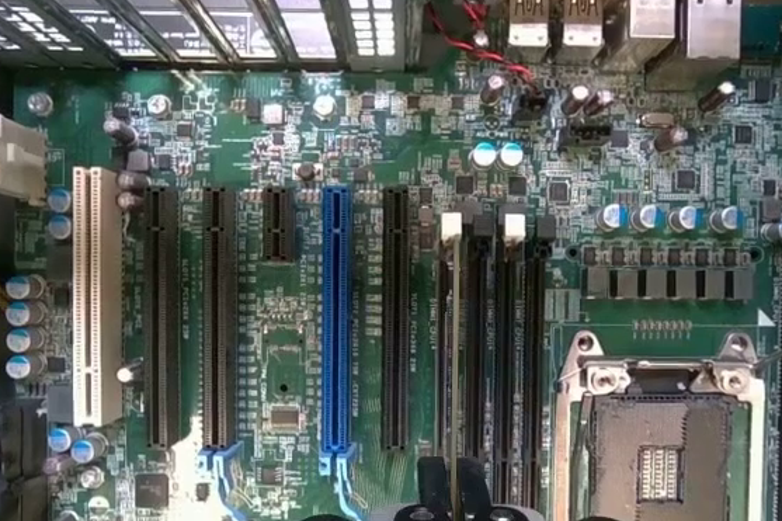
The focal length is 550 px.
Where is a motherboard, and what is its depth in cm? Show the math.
Position in the image: (322, 281)
Edge pixels: (43, 345), (779, 323)
Size in the image = √((779 − 43)² + (345 − 323)²) = 736 px
Actual size ≈ 26.3 cm
Depth = focal length × actual size ÷ size in the image = 550 × 26.3 ÷ 736 = 19.7 cm
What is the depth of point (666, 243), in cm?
19.7
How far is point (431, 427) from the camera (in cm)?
19.7
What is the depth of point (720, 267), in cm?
19.6
